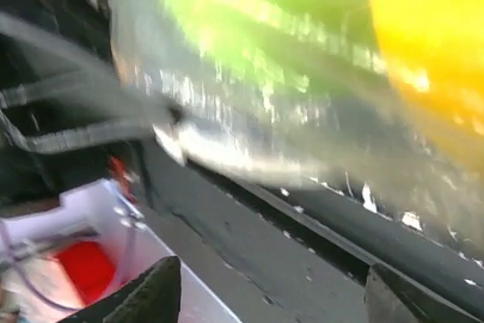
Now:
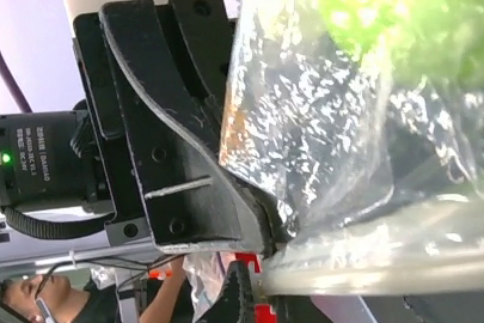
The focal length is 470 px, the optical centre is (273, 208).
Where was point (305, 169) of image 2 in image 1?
moved
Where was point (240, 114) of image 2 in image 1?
moved
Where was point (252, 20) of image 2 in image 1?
moved
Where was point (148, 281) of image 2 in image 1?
out of view
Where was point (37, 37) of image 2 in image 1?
out of view
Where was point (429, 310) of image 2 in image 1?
[247, 263]
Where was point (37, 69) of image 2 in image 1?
out of view
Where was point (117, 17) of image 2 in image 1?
out of view
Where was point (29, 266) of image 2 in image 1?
out of view
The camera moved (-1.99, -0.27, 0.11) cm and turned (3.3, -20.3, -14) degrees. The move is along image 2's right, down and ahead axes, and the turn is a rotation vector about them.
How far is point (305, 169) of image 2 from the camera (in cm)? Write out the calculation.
In image 1: it moved, so can't triangulate
Depth by eye ≈ 11.3 cm
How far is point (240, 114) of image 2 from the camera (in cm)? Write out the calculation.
In image 1: it moved, so can't triangulate
Depth by eye ≈ 12.2 cm
